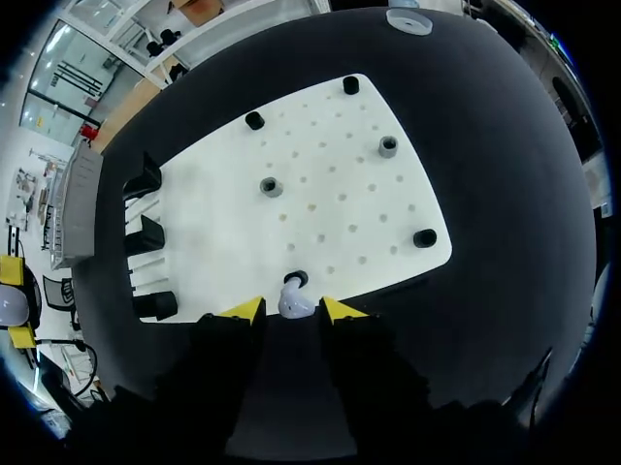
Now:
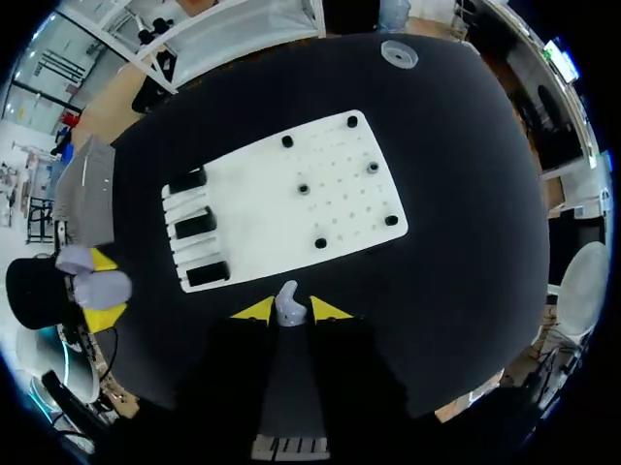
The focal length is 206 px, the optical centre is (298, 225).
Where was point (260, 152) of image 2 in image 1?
[222, 140]
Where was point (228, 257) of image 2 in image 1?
[176, 285]
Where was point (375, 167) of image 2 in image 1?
[392, 145]
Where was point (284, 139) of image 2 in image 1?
[249, 117]
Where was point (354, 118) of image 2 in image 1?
[354, 80]
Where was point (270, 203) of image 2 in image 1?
[225, 212]
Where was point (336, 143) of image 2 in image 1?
[327, 116]
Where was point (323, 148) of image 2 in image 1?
[307, 125]
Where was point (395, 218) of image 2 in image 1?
[431, 234]
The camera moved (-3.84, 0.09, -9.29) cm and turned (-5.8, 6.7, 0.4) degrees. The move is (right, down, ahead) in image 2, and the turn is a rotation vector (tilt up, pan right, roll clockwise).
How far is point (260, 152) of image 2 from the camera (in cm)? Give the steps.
In image 1: (222, 140)
Lens distortion: too large to triangulate
Depth by eye ≈ 23.3 cm
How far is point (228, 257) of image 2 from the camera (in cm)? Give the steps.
In image 1: (176, 285)
Lens distortion: too large to triangulate
Depth by eye ≈ 23.4 cm
